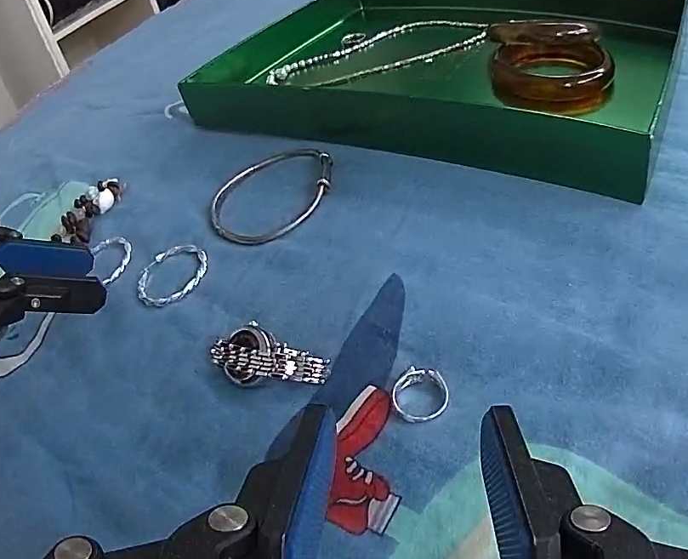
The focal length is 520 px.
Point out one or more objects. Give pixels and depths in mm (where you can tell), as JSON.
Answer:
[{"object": "silver bangle", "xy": [273, 207]}, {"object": "green tray", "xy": [439, 126], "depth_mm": 234}, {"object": "watch", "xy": [269, 361], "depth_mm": 185}, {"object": "ring", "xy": [420, 393]}]

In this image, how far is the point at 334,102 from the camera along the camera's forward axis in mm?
263

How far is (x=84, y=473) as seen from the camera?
188mm

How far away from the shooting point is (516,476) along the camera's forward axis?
0.280ft

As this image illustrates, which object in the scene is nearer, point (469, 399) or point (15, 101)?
point (469, 399)

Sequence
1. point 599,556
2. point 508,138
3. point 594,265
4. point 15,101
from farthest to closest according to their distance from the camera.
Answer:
point 15,101
point 508,138
point 594,265
point 599,556

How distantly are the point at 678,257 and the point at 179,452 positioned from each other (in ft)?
0.663

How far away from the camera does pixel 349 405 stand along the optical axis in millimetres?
172

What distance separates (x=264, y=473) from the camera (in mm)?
93

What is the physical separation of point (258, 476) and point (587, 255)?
0.149m

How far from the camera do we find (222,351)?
0.195 m

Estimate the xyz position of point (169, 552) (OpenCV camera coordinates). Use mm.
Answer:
(-28, 41, 70)

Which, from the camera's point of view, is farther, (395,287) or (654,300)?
(395,287)

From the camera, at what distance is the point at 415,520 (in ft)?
0.461

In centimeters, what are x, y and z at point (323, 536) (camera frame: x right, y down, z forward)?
(-0.8, 7.8, 14.6)

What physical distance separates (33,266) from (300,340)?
0.162m

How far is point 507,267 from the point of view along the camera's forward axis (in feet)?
0.627

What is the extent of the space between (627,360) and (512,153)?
4.27 inches
